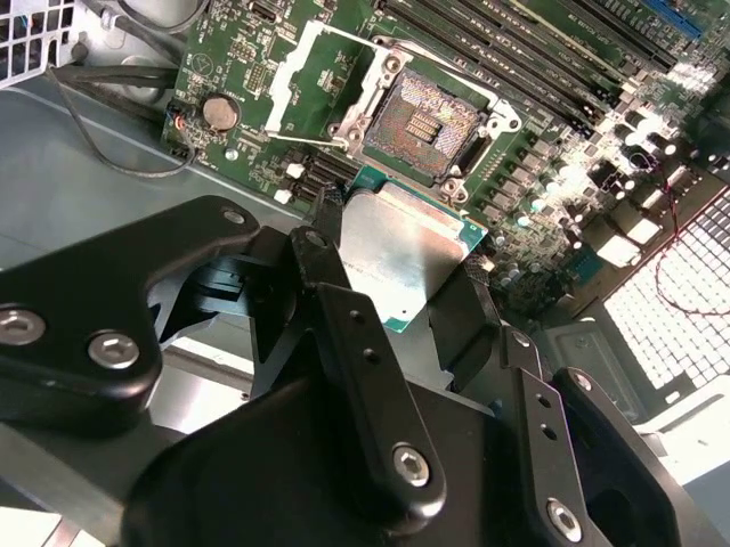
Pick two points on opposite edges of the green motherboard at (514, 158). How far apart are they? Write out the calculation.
True size: about 30.5 cm
Edges: (200, 158), (687, 158)
Size in the image = 687 - 200 = 487 px
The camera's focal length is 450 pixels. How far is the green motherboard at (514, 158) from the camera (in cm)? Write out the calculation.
Distance from the camera = focal length * true size / size in the image = 450 * 30.5 / 487 = 28.2 cm
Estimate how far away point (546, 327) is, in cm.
31.5
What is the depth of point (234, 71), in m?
0.262
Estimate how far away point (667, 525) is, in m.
0.083
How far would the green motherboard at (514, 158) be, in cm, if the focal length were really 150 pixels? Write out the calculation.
Distance from the camera = focal length * true size / size in the image = 150 * 30.5 / 487 = 9.4 cm
